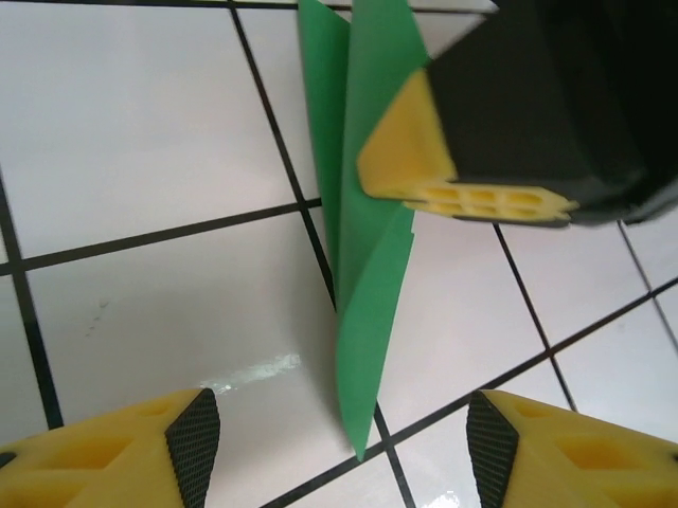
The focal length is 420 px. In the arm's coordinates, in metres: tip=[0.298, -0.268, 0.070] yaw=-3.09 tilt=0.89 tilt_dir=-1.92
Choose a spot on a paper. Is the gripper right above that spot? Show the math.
Paper: at (368, 230)
Going straight down, the gripper lands at: (265, 405)
Gap right in the picture ≈ 0.024 m
Gap up in the picture ≈ 0.058 m
Picture right, in the arm's axes = (cos(yaw), sin(yaw)) = (cos(-3.09), sin(-3.09)) = (-0.999, -0.052)
Picture up, in the arm's axes = (-sin(yaw), cos(yaw)) = (0.052, -0.999)
Move = gap right × picture right + gap up × picture up = 0.024 × (-0.999, -0.052) + 0.058 × (0.052, -0.999) = (-0.021, -0.059) m
Goal = tip + move = (0.298, -0.268) + (-0.021, -0.059) = (0.277, -0.327) m
Length of the move = √((-0.021)² + (-0.059)²) = 0.063 m
Lined up (within 0.02 m)? 0.063 ≥ 0.02, so no
